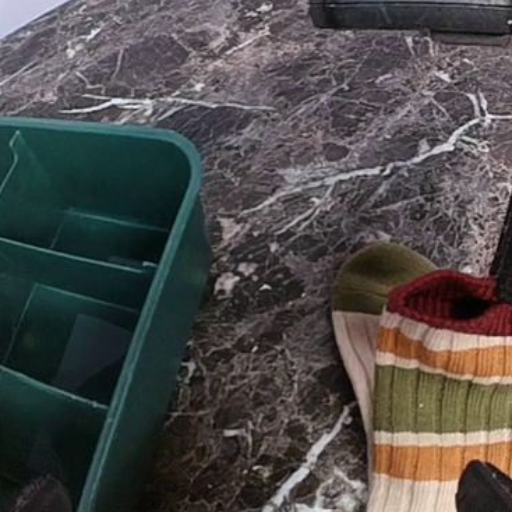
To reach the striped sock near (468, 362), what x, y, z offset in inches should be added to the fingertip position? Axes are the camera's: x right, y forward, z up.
(3.2, 3.1, 0.4)
